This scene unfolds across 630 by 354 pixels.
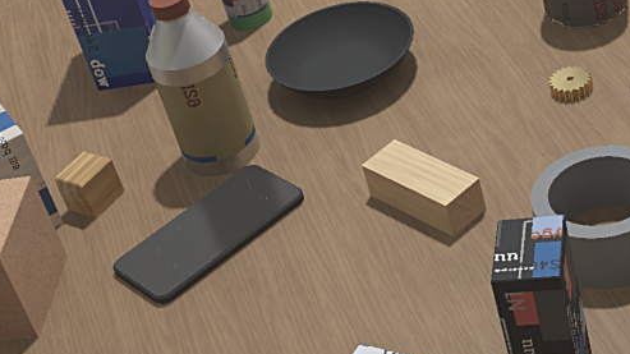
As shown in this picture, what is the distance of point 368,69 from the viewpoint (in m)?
1.36

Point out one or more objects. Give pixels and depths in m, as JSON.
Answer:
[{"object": "box", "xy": [547, 336], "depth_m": 0.860}, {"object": "phone", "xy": [207, 233], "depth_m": 1.234}]

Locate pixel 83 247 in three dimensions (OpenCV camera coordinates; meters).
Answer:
(-0.186, 0.056, 1.273)

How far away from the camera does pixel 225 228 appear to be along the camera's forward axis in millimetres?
1233

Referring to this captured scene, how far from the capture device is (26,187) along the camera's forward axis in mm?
1210

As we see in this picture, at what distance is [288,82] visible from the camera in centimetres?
135.6

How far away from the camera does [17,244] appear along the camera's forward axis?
3.878ft

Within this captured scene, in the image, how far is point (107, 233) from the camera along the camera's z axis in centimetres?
128.0

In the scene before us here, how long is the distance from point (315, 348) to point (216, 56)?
26.6 cm

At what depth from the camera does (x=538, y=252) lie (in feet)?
2.78

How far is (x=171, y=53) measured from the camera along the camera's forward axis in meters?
1.24

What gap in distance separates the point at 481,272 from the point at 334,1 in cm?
42.8

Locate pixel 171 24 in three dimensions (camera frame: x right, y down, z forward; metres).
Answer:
(-0.113, -0.120, 1.235)
